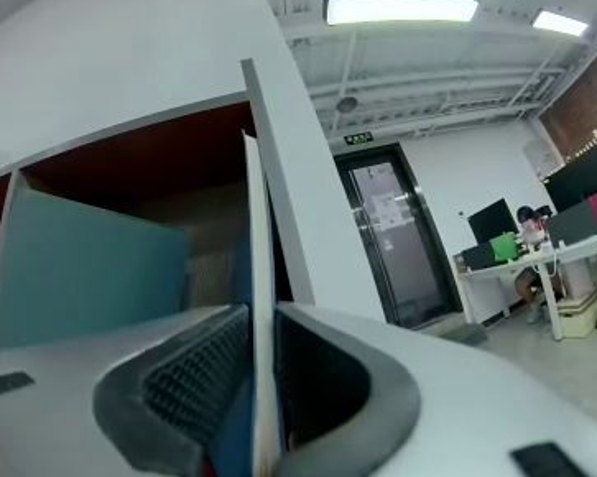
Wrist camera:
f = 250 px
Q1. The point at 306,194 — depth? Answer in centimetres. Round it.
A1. 29 centimetres.

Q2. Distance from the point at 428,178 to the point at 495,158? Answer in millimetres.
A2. 1344 millimetres.

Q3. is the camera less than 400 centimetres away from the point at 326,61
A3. Yes.

